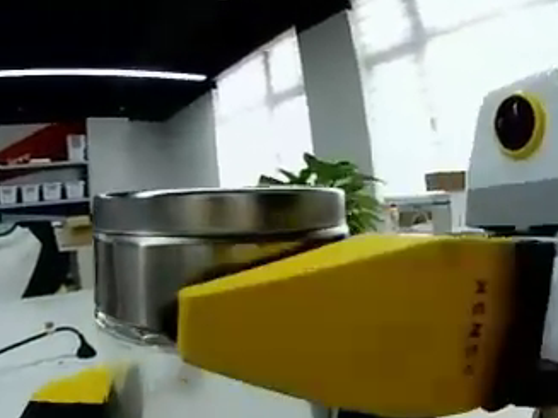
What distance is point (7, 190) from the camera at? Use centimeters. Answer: 376.1 centimeters
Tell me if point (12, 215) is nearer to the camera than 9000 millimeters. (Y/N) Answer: Y
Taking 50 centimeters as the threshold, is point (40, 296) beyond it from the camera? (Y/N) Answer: Y
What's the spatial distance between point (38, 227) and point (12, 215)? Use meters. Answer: 3.778 meters
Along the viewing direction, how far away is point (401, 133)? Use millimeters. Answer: 2455 millimeters
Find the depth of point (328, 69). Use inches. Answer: 112.6 inches
